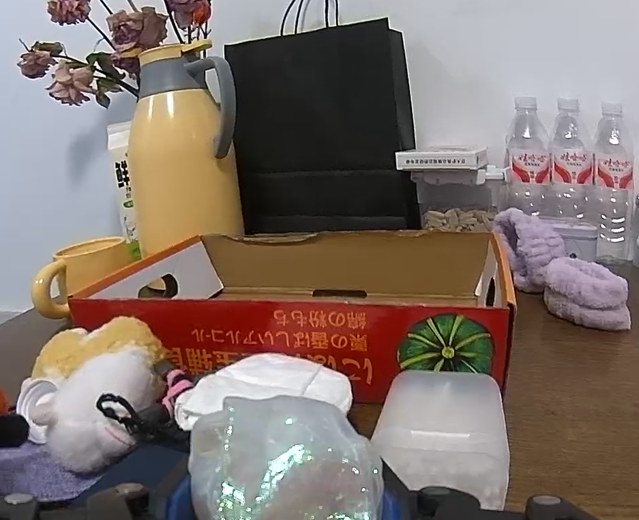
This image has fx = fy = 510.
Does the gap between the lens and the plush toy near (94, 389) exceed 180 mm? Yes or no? yes
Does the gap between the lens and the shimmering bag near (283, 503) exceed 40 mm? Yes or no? yes
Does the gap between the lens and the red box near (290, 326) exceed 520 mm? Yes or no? no
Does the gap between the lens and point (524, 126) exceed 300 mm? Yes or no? yes
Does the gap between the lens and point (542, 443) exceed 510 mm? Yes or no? no
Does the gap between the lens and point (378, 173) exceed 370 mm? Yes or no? yes
